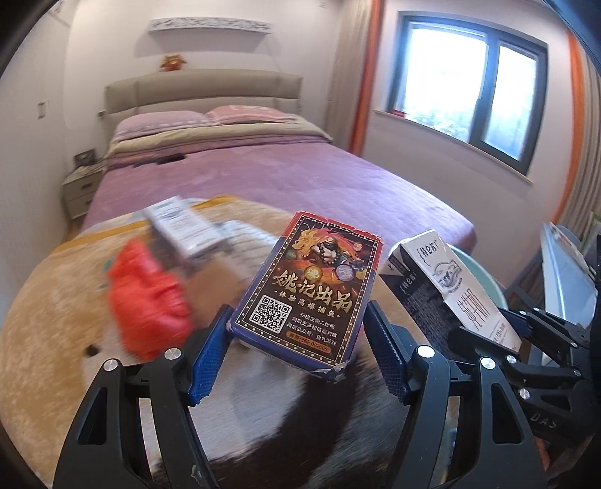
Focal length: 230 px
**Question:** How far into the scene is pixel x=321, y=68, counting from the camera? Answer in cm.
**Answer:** About 207.7 cm

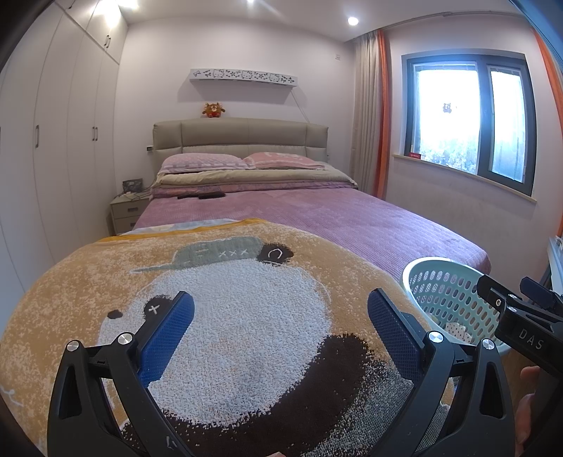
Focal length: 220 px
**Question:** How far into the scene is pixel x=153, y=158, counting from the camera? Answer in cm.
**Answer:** About 179.0 cm

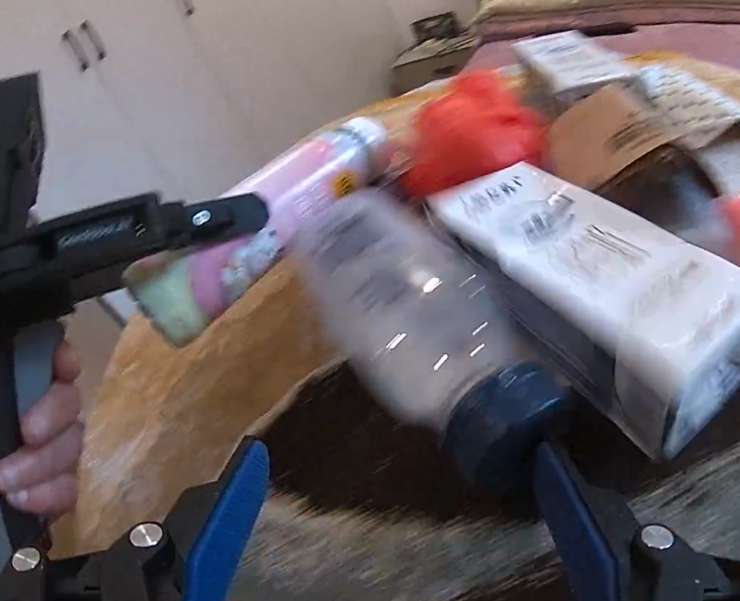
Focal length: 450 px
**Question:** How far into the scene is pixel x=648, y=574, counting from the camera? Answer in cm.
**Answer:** About 5.7 cm

